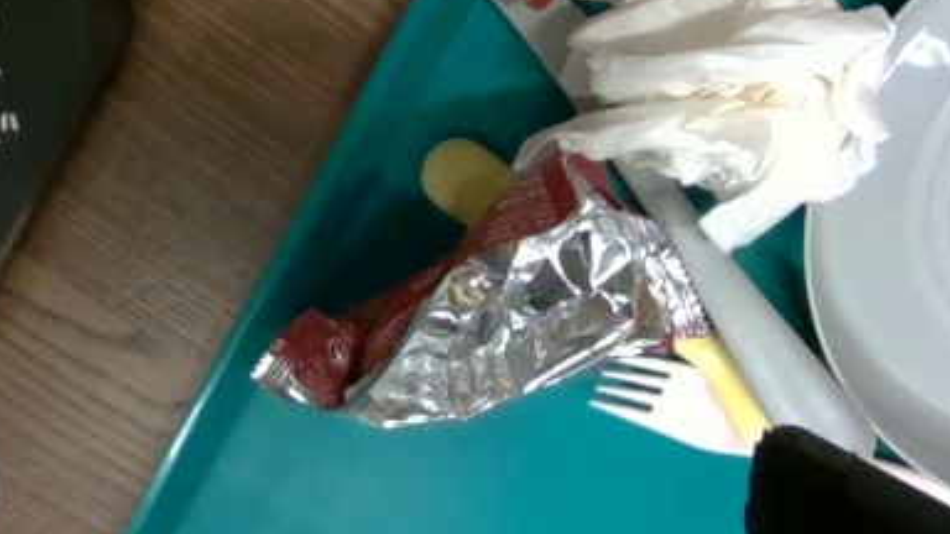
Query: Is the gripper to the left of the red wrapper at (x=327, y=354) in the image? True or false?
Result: false
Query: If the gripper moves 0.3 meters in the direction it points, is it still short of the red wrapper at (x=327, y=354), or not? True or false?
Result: false
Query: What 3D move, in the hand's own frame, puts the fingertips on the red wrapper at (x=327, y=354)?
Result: 0.012 meters left, 0.072 meters down, 0.109 meters forward
